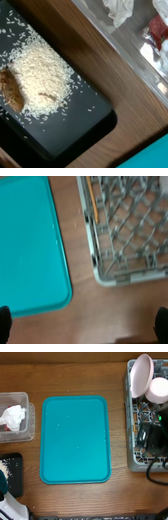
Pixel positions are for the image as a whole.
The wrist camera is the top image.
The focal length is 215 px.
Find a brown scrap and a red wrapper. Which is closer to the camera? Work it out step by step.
Brown scrap: pixel (10, 89), depth ~ 34.4 cm
Red wrapper: pixel (159, 29), depth ~ 27.5 cm
Compare the depths: 27.5 < 34.4
Answer: red wrapper
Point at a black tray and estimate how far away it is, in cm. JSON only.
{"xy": [78, 124], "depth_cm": 36.3}
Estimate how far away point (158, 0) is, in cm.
25.5
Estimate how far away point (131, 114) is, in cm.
35.0
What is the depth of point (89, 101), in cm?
35.1
